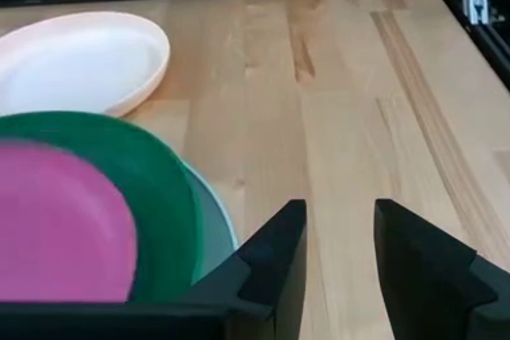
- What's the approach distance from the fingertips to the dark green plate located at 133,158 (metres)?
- 0.167 m
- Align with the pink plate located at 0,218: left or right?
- Left
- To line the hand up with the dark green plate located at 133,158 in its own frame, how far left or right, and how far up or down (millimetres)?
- Left: 121 mm, down: 53 mm
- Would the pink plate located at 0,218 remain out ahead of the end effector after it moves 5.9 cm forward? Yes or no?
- Yes
